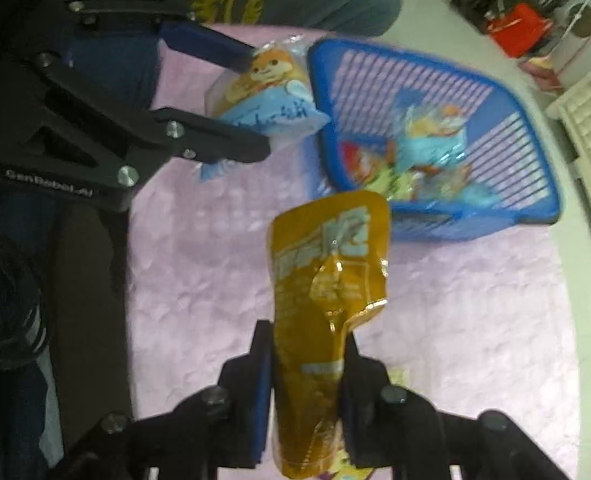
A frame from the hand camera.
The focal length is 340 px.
Quick one: the spot at (581, 264) or the spot at (467, 17), which is farther out from the camera? Use a full sentence.
Between the spot at (581, 264) and the spot at (467, 17), the one that lies farther from the camera is the spot at (467, 17).

Measure how far the spot at (244, 262) and the spot at (565, 156) are from each other. Use a full sentence.
The spot at (565, 156) lies at a distance from the spot at (244, 262) of about 1.694 m.

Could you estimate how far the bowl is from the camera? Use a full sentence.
There isn't a bowl in this view.

